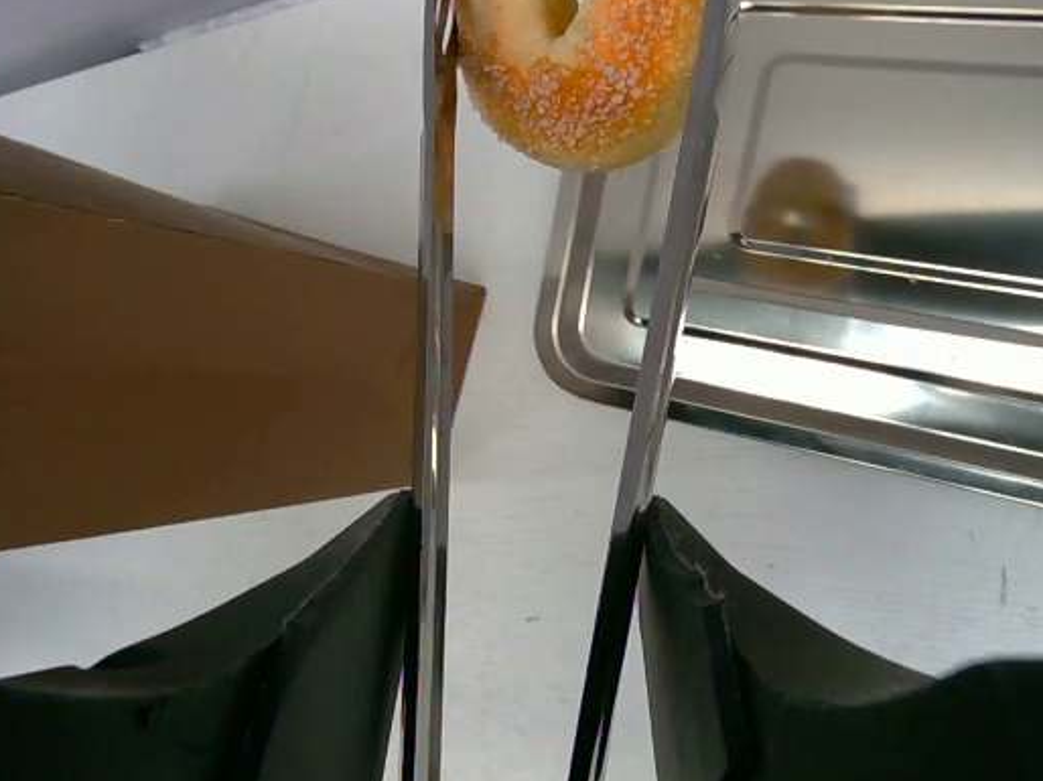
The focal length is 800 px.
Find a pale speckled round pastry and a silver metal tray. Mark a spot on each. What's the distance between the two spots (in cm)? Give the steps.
Pale speckled round pastry: pixel (573, 78), depth ~ 14.9 cm
Silver metal tray: pixel (952, 285), depth ~ 33.6 cm
Gap across the image ~ 16.4 cm
Depth gap = 33.6 - 14.9 = 18.7 cm
Distance = sqrt(gap across the image**2 + depth gap**2) = sqrt(16.4**2 + 18.7**2) = 24.9 cm
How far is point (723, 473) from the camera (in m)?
0.380
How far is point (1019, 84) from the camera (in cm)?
32.2
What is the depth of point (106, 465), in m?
0.250
